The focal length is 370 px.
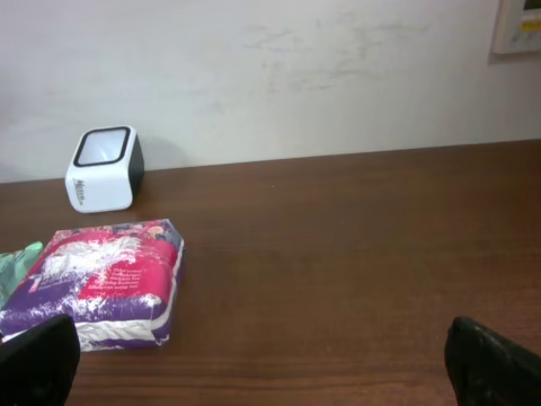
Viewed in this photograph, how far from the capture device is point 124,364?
0.293 meters

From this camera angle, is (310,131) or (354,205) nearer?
(354,205)

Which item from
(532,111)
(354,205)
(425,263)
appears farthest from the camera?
(532,111)

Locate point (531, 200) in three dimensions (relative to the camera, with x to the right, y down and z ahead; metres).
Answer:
(0.322, -0.004, 0.459)

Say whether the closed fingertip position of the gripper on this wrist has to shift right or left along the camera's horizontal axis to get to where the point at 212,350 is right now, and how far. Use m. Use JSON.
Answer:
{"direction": "left", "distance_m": 0.045}

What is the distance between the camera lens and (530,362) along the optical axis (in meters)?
0.070

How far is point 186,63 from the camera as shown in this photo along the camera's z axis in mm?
551

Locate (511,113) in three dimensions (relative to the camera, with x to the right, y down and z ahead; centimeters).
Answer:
(38.9, -14.5, 59.9)

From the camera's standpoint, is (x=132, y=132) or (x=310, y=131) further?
(x=310, y=131)

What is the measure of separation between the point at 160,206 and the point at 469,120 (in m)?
0.510

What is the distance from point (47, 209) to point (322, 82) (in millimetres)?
465

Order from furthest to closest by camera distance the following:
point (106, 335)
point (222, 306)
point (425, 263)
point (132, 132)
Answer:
point (132, 132)
point (425, 263)
point (222, 306)
point (106, 335)

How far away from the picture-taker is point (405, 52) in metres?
0.550

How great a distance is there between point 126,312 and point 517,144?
63.3cm

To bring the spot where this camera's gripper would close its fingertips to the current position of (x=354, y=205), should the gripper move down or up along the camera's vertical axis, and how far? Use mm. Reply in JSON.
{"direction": "up", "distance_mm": 31}

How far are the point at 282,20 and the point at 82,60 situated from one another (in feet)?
1.009

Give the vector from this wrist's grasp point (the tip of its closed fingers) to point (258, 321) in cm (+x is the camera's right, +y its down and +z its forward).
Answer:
(-0.7, 7.0, 22.8)

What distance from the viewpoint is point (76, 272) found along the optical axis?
0.298 metres

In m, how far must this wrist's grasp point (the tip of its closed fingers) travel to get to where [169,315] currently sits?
0.229

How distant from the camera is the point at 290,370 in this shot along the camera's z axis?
0.279m

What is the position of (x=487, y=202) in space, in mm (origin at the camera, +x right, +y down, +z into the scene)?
(270, -1, 462)

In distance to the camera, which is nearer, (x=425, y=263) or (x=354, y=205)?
(x=425, y=263)

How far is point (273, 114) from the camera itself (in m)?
0.594

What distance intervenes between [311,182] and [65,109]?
414 millimetres

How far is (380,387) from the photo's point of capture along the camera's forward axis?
26.2 centimetres

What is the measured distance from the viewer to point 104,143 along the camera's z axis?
53.4cm

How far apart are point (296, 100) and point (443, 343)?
0.412 meters
